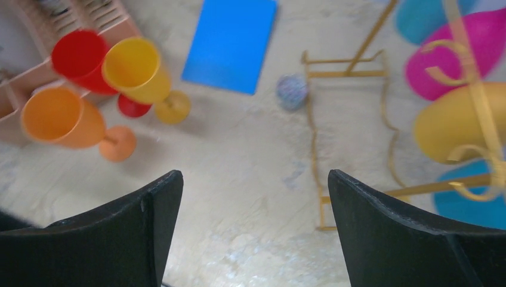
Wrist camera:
> Imagine wiping the image blank with a sideways stroke beginning at the left border. Does the yellow cup seen at column 136, row 74 vanish ahead of the centre point?
yes
> To set a cup down as far from the yellow cup seen at column 136, row 74 as possible, which side of the image should it go on, right or left?
right
